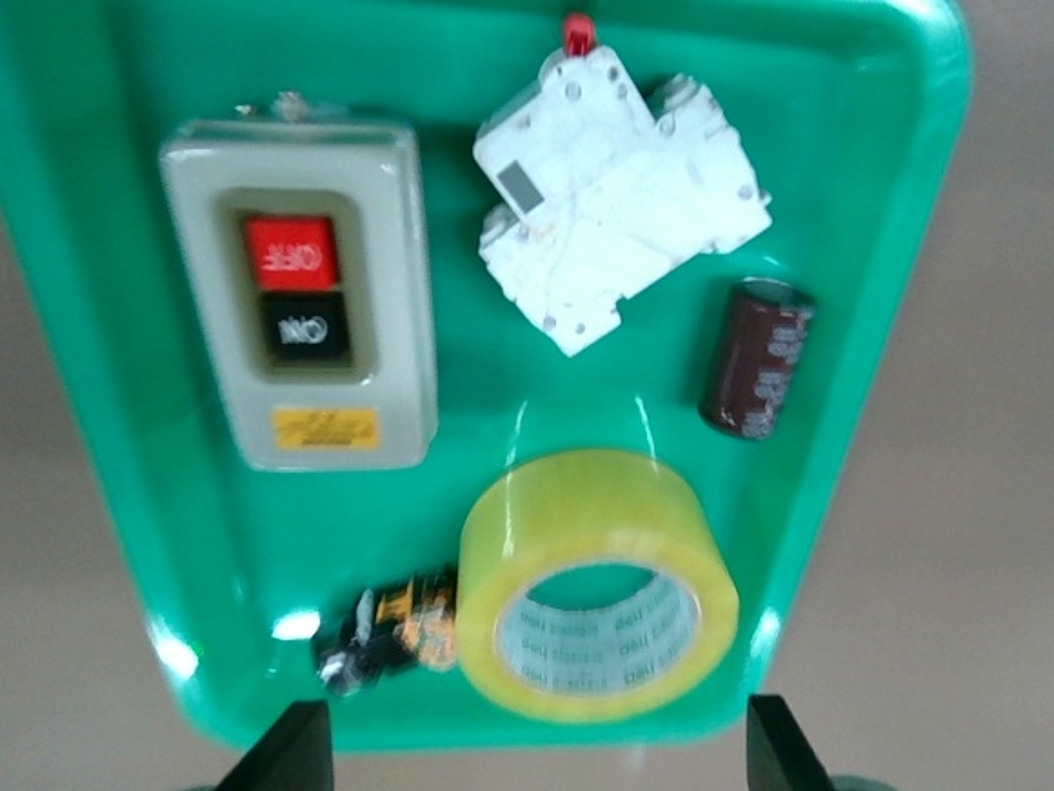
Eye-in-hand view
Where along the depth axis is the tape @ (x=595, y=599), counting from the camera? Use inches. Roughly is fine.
Roughly 13 inches.
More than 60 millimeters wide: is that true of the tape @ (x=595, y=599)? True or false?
true
